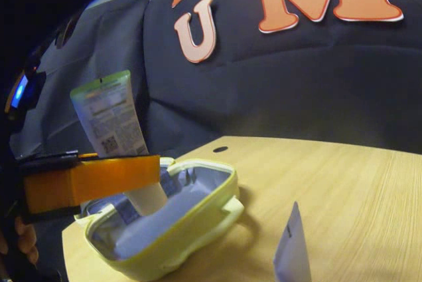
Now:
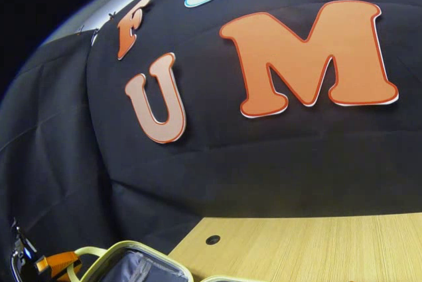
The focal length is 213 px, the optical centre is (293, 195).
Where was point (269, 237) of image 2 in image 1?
[271, 151]
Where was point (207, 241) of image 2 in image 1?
[214, 150]
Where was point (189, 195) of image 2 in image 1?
[211, 107]
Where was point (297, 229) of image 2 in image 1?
[302, 148]
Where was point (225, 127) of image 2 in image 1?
[246, 44]
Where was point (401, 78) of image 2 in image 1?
[403, 3]
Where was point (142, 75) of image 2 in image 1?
[188, 13]
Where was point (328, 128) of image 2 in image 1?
[336, 40]
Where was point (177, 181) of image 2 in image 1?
[204, 97]
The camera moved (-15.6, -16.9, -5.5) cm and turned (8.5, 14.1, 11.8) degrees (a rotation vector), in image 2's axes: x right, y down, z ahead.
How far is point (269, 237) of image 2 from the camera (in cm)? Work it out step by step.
In image 1: (271, 151)
Lens distortion: too large to triangulate
Depth by eye ≈ 64.1 cm
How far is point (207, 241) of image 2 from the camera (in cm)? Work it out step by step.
In image 1: (214, 150)
Lens distortion: too large to triangulate
Depth by eye ≈ 66.6 cm
